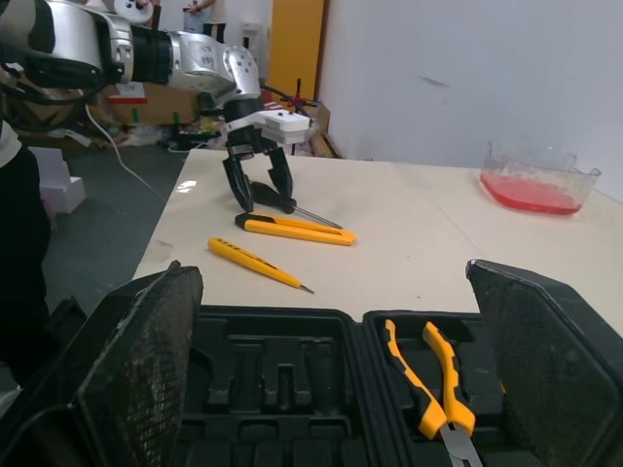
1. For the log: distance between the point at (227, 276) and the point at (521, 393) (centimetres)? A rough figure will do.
Just about 33 cm.
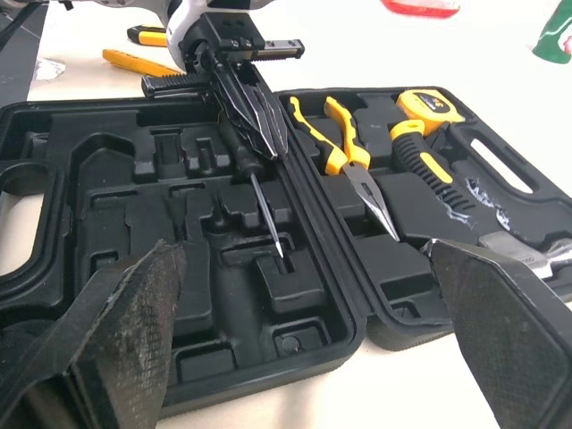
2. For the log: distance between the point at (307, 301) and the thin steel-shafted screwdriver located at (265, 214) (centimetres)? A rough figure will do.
Just about 6 cm.
